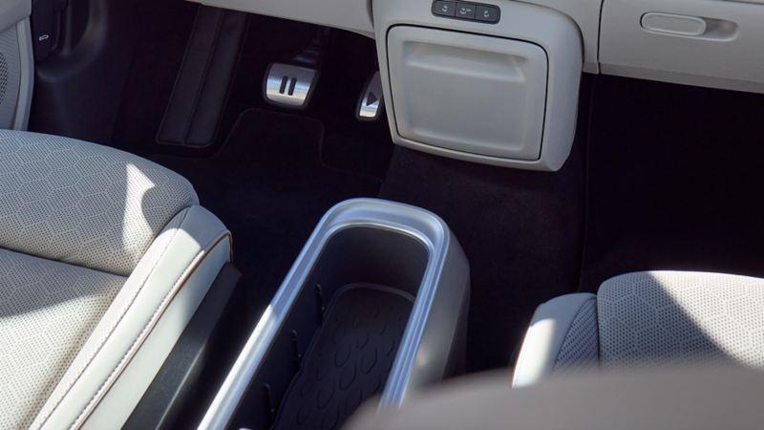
What's the brake pedal located at <297, 74>'s width? Answer: 0.07 m.
I want to know how far the brake pedal located at <297, 74> is from the camera. Answer: 2.14 m.
